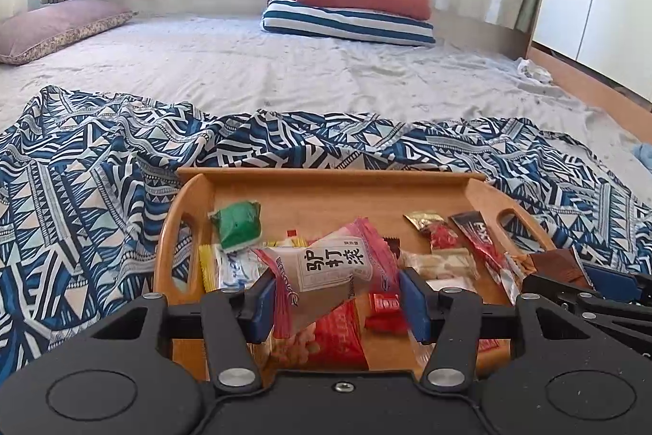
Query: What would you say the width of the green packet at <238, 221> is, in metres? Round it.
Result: 0.04 metres
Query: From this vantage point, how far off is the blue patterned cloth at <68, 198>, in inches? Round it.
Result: 12 inches
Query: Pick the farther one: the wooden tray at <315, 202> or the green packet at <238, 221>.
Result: the wooden tray
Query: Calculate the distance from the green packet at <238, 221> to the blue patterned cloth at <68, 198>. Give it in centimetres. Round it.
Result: 22 centimetres
